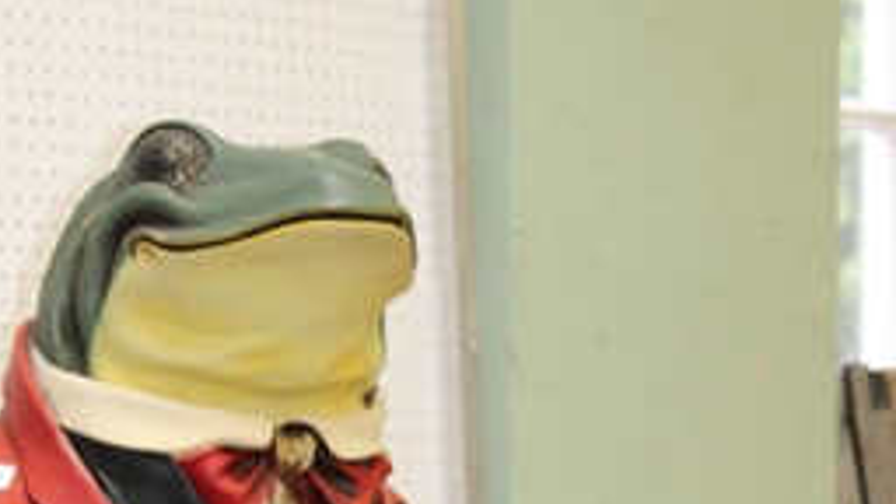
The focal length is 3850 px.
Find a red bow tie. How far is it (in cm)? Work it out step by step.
Pixel: (299, 474)
Edges: (180, 467), (376, 495)
Apparent span = sqrt((376 - 180)^2 + (495 - 467)^2) = 198 px
Real span ≈ 14.0 cm
Depth = focal length * real span / apparent span = 3850 * 14.0 / 198 = 272.2 cm
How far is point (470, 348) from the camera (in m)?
3.58
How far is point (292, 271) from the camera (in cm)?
261.8
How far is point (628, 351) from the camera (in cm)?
366.8
